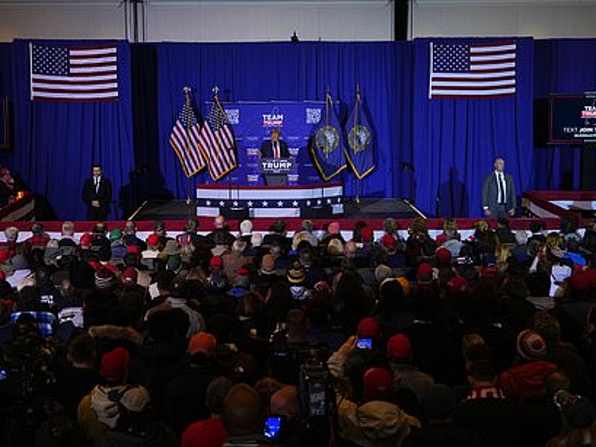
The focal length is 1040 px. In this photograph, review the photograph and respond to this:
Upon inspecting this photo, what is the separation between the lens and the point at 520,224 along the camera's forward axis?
14992 millimetres

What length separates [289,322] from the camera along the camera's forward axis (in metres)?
6.54

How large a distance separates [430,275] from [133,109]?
44.8ft

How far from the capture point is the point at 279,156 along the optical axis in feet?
64.3

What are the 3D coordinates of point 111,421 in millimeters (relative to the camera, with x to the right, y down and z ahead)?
(-905, 961, 5047)

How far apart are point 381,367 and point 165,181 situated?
640 inches

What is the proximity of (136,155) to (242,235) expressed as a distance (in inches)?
350

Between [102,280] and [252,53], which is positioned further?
[252,53]

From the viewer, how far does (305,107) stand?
20974 mm

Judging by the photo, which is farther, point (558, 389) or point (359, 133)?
point (359, 133)

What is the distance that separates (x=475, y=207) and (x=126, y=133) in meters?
6.99

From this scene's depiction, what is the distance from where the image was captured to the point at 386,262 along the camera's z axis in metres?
10.6

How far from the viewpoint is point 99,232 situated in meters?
12.7

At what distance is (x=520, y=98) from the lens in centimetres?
2002

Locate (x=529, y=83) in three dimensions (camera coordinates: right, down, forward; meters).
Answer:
(4.39, -2.65, 19.87)

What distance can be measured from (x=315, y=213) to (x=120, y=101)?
4490 mm

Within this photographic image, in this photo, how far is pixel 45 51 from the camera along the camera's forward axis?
19.4m

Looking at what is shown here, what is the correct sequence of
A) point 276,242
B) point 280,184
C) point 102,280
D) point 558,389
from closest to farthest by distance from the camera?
point 558,389 < point 102,280 < point 276,242 < point 280,184

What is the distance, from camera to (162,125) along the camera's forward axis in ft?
70.4

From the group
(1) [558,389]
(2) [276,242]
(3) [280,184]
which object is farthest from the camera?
(3) [280,184]

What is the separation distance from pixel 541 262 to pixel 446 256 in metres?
0.92

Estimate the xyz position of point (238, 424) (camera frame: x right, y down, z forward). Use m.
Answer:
(-0.23, 0.78, 4.04)

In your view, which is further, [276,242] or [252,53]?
[252,53]
